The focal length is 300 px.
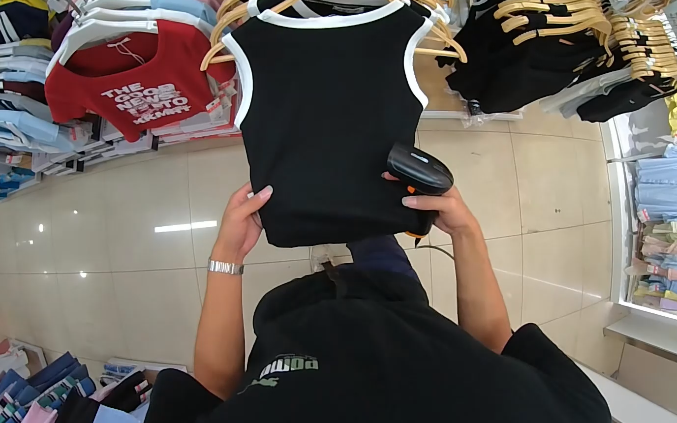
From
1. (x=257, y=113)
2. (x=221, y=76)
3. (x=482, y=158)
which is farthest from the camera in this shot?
(x=482, y=158)

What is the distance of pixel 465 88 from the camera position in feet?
2.461

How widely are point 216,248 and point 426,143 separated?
1.184 metres

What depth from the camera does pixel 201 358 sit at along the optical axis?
0.382 metres

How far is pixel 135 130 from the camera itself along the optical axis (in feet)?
2.321

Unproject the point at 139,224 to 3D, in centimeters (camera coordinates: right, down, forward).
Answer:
(-99.2, 5.4, 127.2)

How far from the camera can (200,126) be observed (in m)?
1.017

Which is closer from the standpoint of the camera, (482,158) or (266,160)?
(266,160)

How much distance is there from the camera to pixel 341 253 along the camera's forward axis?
1314 millimetres

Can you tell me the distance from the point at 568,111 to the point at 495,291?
0.917 m

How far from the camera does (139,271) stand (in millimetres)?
1247

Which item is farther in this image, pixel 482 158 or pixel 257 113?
pixel 482 158

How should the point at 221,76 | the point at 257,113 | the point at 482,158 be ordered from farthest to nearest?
the point at 482,158
the point at 221,76
the point at 257,113

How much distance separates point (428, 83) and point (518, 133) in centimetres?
62.7

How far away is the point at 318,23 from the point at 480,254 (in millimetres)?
422

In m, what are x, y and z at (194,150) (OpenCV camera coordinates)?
(-0.700, -0.301, 1.332)

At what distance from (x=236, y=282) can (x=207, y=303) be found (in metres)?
0.059

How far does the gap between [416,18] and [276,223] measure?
381mm

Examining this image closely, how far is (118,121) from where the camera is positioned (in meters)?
0.613

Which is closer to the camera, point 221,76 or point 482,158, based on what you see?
point 221,76

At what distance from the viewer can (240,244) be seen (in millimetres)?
449

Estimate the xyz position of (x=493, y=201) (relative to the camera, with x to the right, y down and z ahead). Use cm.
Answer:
(81.3, -6.0, 144.1)

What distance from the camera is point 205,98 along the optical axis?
688 mm
